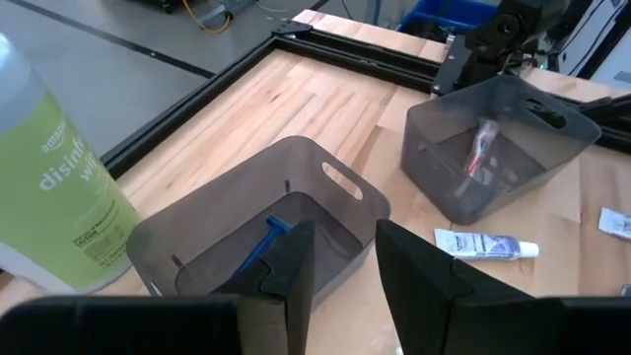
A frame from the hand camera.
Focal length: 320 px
Which edge of the image, right or left, is the white tube closer to than the gripper is? Answer: right
If a hook dragged the white tube horizontally until it reached the nearer side edge of the picture, would it move right or left? Answer: right
Which thirds line could the white cap located at column 528, row 248 reach without crossing the centre of the frame: left or right? Answer: right
